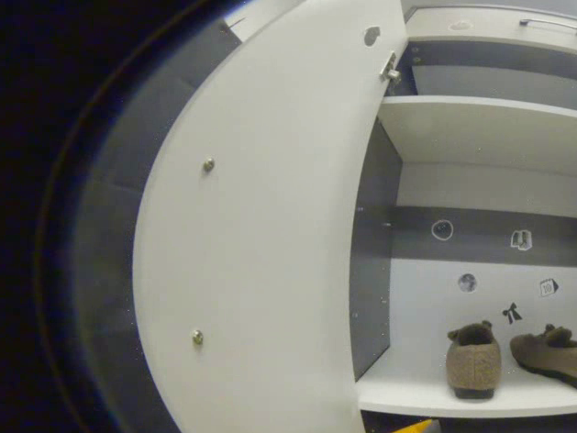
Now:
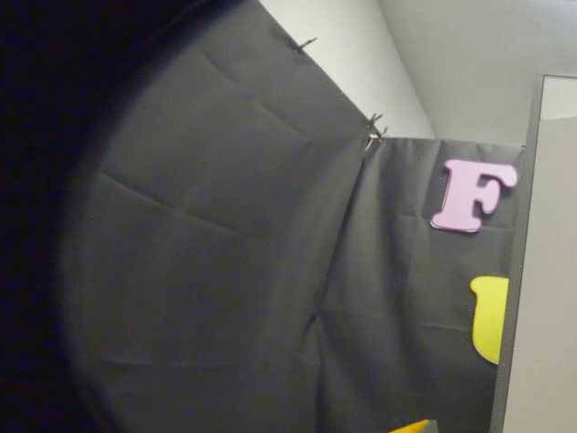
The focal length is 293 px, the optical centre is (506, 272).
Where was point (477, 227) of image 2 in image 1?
hidden
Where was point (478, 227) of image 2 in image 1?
hidden
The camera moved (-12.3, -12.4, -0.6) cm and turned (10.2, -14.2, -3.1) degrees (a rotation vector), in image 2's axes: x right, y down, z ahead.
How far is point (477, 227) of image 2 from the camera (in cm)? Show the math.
Same point in image 1: hidden, so can't triangulate
Depth by eye: about 105.6 cm
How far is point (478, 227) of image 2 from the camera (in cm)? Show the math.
Same point in image 1: hidden, so can't triangulate
Depth by eye: about 105.3 cm
